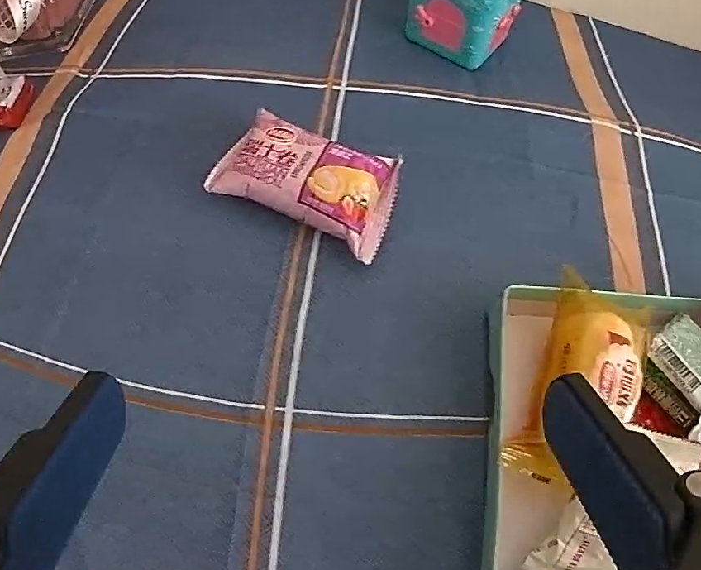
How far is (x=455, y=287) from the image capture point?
11.20 inches

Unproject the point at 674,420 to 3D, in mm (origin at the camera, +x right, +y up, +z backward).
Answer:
(178, -79, -233)

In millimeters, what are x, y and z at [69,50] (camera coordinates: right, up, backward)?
(-244, 199, -357)

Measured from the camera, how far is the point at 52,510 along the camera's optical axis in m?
0.070

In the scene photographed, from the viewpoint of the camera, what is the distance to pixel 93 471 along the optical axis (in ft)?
0.287

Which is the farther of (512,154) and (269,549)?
(512,154)

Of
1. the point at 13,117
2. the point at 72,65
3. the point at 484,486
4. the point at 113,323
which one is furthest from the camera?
the point at 72,65

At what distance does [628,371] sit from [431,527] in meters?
0.120

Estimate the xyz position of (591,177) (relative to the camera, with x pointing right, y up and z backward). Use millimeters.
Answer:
(172, 73, -327)

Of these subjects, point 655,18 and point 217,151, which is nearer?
point 217,151

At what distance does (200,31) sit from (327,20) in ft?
0.353

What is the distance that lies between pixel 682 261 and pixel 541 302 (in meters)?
0.138

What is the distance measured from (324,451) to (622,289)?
8.13 inches

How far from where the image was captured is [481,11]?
0.316 metres

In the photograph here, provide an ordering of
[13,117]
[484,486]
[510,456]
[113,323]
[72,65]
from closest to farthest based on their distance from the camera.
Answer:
[510,456]
[484,486]
[113,323]
[13,117]
[72,65]

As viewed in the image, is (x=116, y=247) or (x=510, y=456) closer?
(x=510, y=456)

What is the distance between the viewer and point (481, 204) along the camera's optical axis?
0.310 meters

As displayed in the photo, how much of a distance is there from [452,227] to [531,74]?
176 mm

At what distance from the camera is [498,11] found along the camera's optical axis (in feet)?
1.039

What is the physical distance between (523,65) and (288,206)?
245mm

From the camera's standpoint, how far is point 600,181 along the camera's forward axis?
0.326 metres

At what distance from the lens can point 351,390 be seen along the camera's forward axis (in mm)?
256

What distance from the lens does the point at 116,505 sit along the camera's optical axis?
21.8 centimetres
